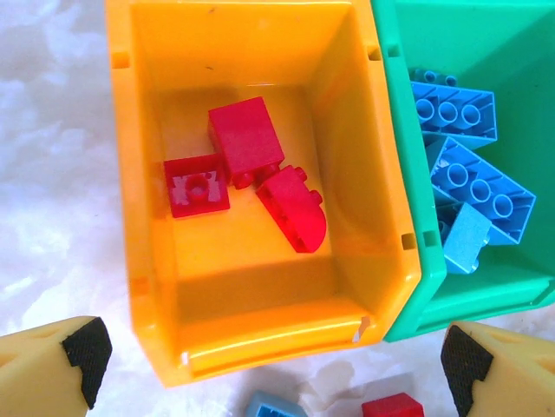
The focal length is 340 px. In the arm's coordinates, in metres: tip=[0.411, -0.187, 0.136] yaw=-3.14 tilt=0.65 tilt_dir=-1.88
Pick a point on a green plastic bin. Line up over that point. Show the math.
Green plastic bin: at (403, 130)
Spot straight below the gripper: (229, 297)
Offset right in the picture ~ 0.068 m
Offset up in the picture ~ 0.080 m
Picture right, in the arm's axes = (cos(yaw), sin(yaw)) = (cos(-3.14), sin(-3.14)) = (-1.000, -0.002)
Picture up, in the arm's axes = (-sin(yaw), cos(yaw)) = (0.002, -1.000)
Move = offset right * picture right + offset up * picture up = 0.068 * (-1.000, -0.002) + 0.080 * (0.002, -1.000) = (-0.068, -0.080) m
New position = tip + move = (0.411, -0.187) + (-0.068, -0.080) = (0.343, -0.267) m
Distance to move = sqrt((-0.068)**2 + (-0.080)**2) = 0.105 m
Lined up already (within 0.02 m)? 0.105 >= 0.02, so no
